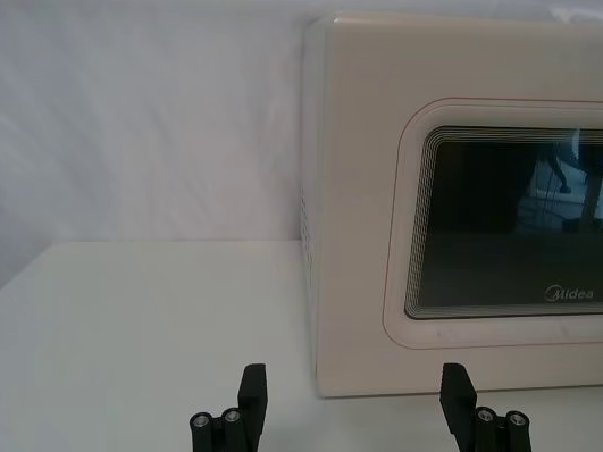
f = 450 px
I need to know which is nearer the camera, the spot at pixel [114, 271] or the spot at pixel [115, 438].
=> the spot at pixel [115, 438]
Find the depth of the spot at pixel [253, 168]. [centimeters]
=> 54.8 cm
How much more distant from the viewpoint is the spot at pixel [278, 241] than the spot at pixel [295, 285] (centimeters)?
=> 11.3 cm
